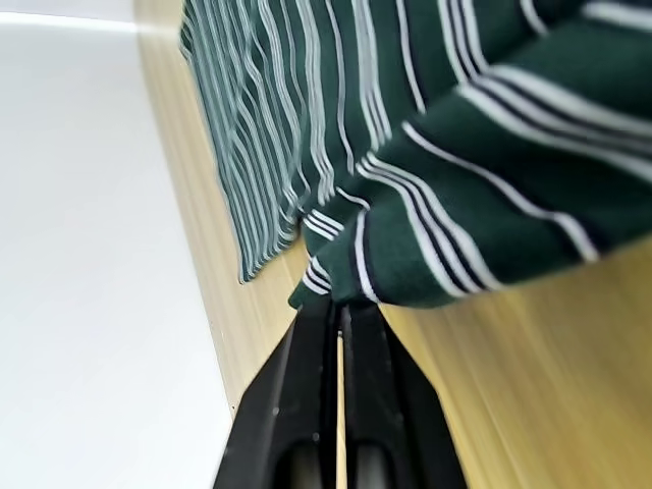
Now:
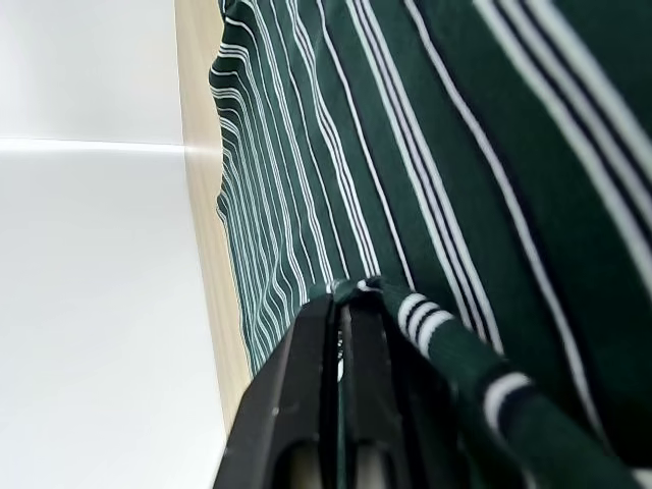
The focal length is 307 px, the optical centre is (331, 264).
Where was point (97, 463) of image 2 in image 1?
[91, 321]
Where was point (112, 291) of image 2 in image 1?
[84, 168]
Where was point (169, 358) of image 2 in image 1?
[152, 235]
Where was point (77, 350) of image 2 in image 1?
[56, 222]
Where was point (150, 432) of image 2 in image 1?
[141, 298]
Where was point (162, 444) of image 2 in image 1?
[154, 308]
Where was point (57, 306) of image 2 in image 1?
[28, 178]
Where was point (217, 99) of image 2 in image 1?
out of view
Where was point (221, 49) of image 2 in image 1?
out of view
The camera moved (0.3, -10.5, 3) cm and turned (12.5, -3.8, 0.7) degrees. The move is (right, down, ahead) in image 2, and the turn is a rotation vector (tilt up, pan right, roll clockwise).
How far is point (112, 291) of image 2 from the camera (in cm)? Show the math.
Same point in image 1: (84, 168)
Lens distortion: small
With the camera's turn undone = (84, 168) rotated by (-12.5, 3.8, -0.7) degrees = (124, 243)
Shift in y = 243 - 291 = -48 px
Pixels from centre = 243 - 264 = -21 px
Depth = (focal length · move down - pixels from centre · move ahead) / shift = (307 · (-10.5) - (-21) · 3) / (-48) = (-3223.5 - (-63)) / (-48) = -3160.5 / (-48) = 65.8 cm
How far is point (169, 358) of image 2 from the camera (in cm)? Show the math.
Same point in image 1: (152, 235)
Lens distortion: small
With the camera's turn undone = (152, 235) rotated by (-12.5, 3.8, -0.7) degrees = (178, 304)
Shift in y = 304 - 358 = -54 px
Pixels from centre = 304 - 264 = 40 px
Depth = (focal length · move down - pixels from centre · move ahead) / shift = (307 · (-10.5) - 40 · 3) / (-54) = (-3223.5 - 120) / (-54) = -3343.5 / (-54) = 61.9 cm
